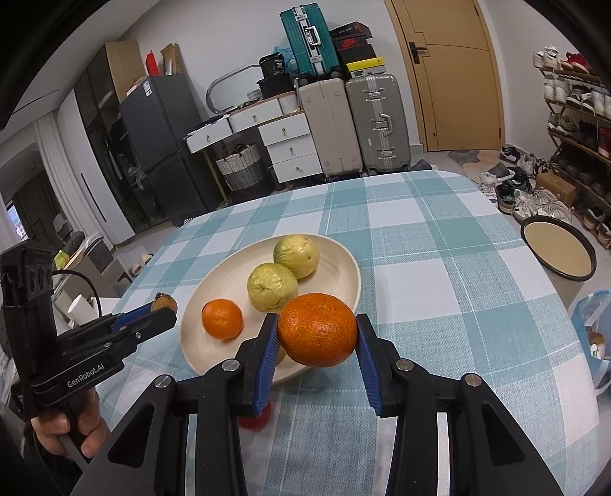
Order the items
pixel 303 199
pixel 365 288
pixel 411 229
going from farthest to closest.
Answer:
pixel 303 199, pixel 411 229, pixel 365 288

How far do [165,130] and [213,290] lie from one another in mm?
1938

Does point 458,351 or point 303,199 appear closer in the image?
point 458,351

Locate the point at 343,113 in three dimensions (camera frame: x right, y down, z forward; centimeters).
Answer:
(17.8, -99.4, 130.8)

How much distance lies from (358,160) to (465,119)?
120.3 cm

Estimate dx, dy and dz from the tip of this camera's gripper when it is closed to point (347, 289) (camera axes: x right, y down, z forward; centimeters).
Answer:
(2.9, -1.3, 9.3)

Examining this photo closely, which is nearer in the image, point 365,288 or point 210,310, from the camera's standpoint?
point 210,310

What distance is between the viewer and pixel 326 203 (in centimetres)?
39.8

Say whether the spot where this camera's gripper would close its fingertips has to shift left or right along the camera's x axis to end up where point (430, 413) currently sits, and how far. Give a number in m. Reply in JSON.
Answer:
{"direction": "right", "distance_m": 0.032}

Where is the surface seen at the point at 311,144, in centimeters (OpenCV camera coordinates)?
(-3.9, -83.8, 149.3)

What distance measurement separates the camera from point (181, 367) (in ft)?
0.680

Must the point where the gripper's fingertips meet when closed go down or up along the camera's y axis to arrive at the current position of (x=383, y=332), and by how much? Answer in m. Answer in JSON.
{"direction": "down", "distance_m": 0.021}

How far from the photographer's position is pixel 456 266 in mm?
213

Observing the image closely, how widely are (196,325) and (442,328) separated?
9.81 inches

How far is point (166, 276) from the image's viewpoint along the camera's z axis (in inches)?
14.65

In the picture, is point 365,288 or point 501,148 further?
point 501,148

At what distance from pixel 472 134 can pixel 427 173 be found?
6.534ft

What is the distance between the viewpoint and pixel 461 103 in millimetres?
1415

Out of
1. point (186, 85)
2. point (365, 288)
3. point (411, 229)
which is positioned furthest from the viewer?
point (186, 85)

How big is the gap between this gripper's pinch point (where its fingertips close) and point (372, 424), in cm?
8.3

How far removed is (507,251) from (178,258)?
1.761 ft

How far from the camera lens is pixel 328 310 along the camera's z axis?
0.106 m

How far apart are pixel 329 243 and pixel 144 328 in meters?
0.204

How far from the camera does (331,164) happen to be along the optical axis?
5.167 ft

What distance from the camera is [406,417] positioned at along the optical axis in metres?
0.051

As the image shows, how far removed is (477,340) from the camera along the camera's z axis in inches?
5.87

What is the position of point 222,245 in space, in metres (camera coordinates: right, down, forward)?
(-0.169, -0.034, 0.394)
